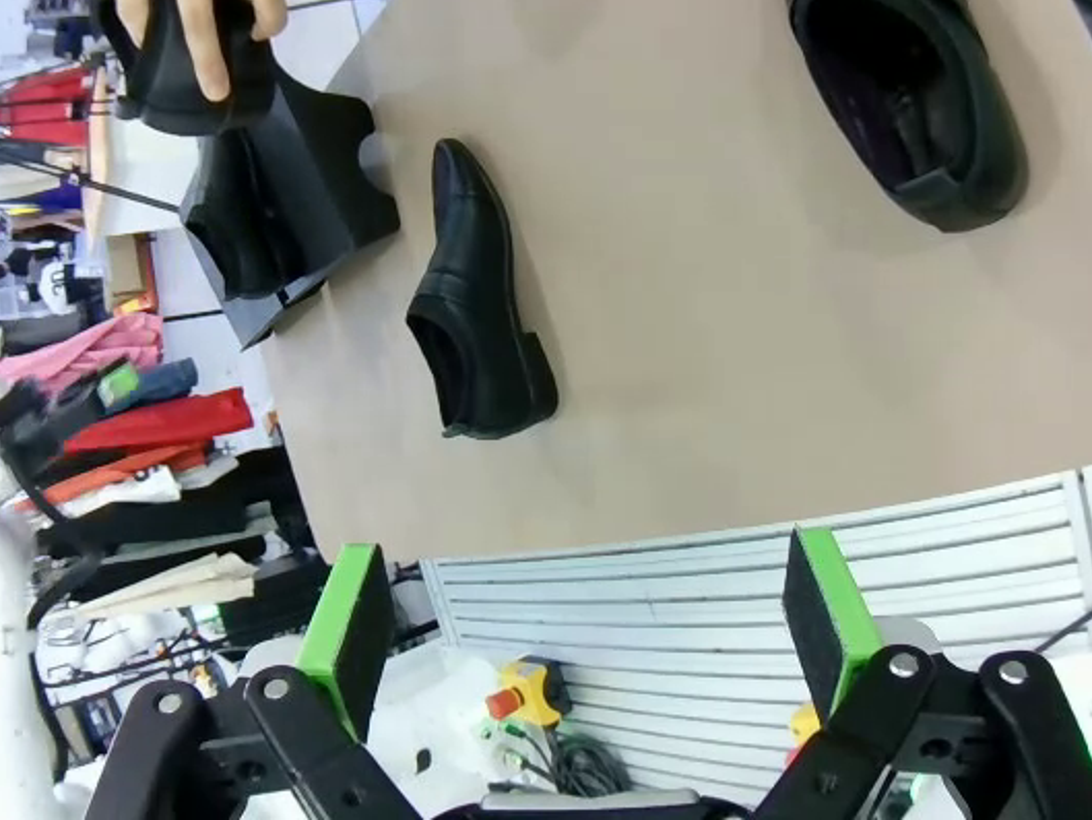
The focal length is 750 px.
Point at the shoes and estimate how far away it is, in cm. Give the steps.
Position in the image: (473, 292)
Edges: (408, 306), (514, 277)
Size in pixels = sqrt((514 - 408)**2 + (306 - 277)**2) = 110 px
Physical size ~ 9.6 cm
Distance = focal length * physical size / size in pixels = 750 * 9.6 / 110 = 65.5 cm
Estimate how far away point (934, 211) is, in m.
0.309
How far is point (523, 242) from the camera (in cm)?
64.7
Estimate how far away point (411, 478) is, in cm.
87.1
